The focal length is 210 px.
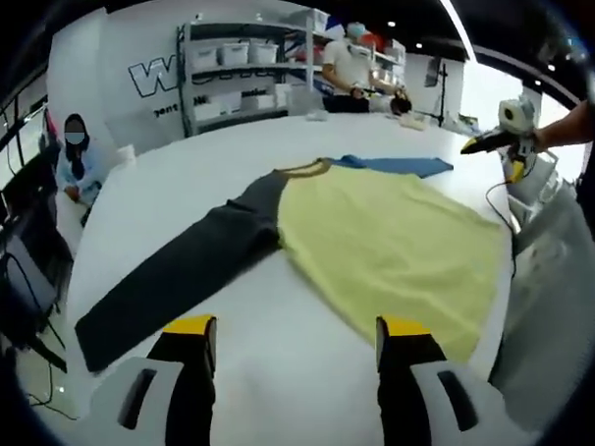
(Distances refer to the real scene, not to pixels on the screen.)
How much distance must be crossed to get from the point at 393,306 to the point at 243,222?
0.701 ft

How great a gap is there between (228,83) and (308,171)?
259.2 centimetres

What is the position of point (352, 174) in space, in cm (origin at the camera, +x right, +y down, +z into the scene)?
(11.6, -10.2, 41.8)

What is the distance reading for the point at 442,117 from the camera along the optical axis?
1625 mm

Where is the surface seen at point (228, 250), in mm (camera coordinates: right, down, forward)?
(-84, 34, 242)

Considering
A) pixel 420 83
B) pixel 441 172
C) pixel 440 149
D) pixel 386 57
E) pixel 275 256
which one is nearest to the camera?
pixel 275 256

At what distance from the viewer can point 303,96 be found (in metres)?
2.041

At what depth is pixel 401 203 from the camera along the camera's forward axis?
32.8 cm

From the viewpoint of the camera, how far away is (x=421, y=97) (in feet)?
12.643

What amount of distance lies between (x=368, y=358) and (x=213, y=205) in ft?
1.025

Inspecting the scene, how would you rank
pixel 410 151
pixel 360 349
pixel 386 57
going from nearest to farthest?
pixel 360 349 < pixel 410 151 < pixel 386 57

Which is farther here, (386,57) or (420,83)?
(420,83)

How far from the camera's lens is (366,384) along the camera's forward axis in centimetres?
12.0

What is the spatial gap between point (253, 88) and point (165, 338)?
3.064 meters

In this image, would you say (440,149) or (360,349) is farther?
(440,149)

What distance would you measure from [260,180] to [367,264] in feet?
0.863

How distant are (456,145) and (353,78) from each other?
978 mm

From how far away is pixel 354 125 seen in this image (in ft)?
3.145

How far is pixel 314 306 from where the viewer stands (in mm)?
185

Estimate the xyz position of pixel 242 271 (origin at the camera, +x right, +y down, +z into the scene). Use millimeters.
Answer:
(-61, 53, 220)

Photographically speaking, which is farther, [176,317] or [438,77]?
[438,77]

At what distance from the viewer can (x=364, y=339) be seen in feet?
0.505

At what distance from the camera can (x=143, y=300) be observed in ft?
0.575
